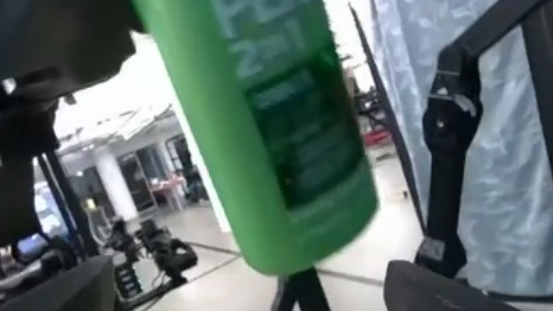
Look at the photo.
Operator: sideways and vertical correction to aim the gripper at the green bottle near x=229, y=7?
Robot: left: 0.3 inches / up: 2.4 inches
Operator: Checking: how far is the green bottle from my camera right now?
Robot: 3.4 inches
